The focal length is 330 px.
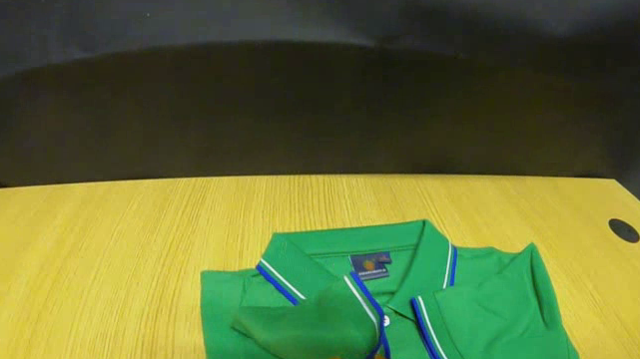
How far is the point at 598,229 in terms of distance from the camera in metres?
0.261

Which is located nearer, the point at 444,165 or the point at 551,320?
the point at 551,320

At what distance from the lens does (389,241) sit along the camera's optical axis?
9.26 inches

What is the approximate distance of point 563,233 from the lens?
0.826 ft

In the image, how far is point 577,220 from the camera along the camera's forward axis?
272mm

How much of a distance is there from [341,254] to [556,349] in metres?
0.176

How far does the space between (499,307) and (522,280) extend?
39 millimetres

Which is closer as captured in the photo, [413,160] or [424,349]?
[424,349]

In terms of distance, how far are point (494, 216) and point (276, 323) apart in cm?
22.7

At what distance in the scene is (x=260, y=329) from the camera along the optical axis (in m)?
0.167

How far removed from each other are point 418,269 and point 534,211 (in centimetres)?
18.0

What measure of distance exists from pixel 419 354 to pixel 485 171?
0.263 metres

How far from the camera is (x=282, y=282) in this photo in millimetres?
203

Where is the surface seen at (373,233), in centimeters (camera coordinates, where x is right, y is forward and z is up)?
(4.2, 24.3, -4.8)

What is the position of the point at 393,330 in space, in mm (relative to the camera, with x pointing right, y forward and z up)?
(42, 166, -102)

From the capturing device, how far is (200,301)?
0.196 meters

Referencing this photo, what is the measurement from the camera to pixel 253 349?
163 millimetres

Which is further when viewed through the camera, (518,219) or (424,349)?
(518,219)

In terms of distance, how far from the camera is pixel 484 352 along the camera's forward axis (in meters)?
0.147

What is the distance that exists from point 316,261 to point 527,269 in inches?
6.60

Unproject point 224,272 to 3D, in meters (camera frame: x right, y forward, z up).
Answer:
(-0.072, 0.217, -0.075)
